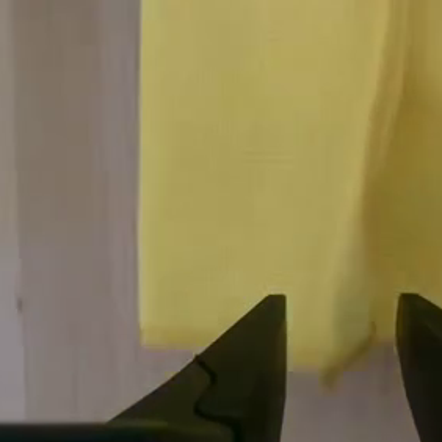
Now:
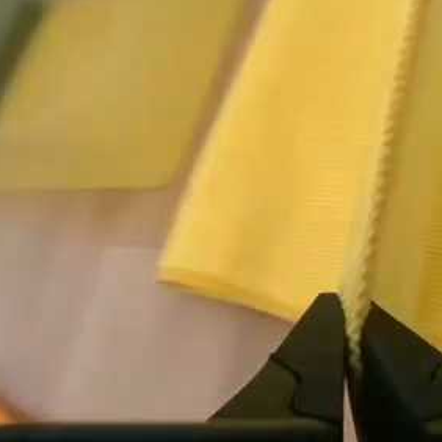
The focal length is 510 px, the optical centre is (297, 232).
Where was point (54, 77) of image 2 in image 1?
out of view
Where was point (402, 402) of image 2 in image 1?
on the gripper
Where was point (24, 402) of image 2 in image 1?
out of view
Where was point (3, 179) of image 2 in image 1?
out of view
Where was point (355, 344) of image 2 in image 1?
on the gripper
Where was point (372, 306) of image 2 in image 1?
on the gripper
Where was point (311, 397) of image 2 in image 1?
on the gripper
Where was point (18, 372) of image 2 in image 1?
out of view
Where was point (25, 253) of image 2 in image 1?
out of view
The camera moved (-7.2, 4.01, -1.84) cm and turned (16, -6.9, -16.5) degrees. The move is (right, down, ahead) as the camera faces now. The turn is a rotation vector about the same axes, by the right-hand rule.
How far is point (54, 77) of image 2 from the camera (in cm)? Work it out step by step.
Match in image 1: out of view, so can't triangulate
Depth ≈ 36.3 cm
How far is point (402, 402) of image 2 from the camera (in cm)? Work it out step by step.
Match in image 1: it moves with the camera, so can't triangulate
Depth ≈ 6.5 cm
